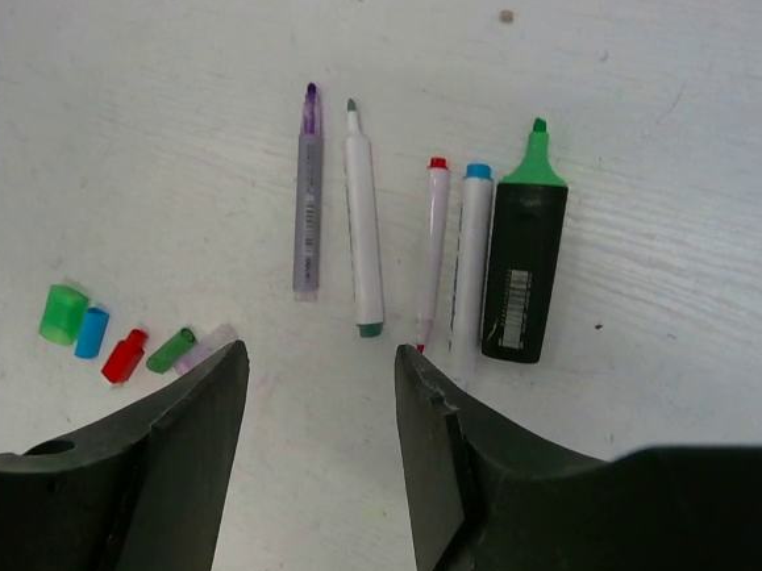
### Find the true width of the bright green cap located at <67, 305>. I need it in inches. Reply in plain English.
The span of the bright green cap located at <67, 305> from edge to edge is 1 in.

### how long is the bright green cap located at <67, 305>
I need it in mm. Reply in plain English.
The span of the bright green cap located at <67, 305> along its longest direction is 34 mm.

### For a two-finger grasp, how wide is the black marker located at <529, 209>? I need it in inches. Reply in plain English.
The real width of the black marker located at <529, 209> is roughly 1 in.

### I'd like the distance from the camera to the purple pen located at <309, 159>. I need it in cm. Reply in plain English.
The purple pen located at <309, 159> has a depth from the camera of 25 cm.

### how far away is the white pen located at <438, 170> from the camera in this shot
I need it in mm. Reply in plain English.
Looking through the camera, the white pen located at <438, 170> is about 226 mm away.

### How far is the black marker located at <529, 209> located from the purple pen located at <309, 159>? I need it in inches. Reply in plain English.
The real-world distance between the black marker located at <529, 209> and the purple pen located at <309, 159> is approximately 4 in.

